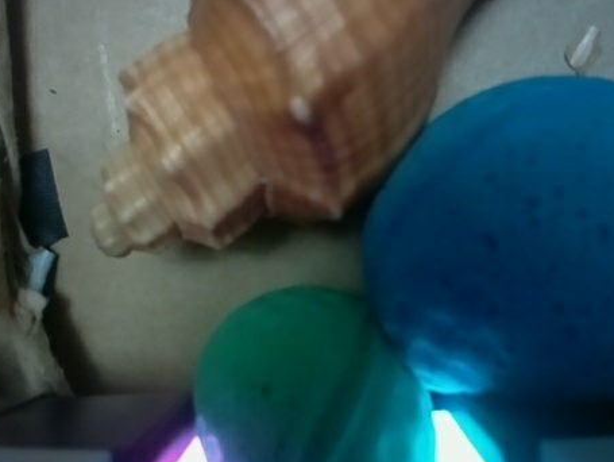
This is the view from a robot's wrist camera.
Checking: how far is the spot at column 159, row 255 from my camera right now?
6.5 centimeters
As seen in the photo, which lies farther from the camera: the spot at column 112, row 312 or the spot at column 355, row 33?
the spot at column 112, row 312
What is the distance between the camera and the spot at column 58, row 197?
6.6 centimeters
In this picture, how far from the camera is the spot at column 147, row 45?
6.2 centimeters
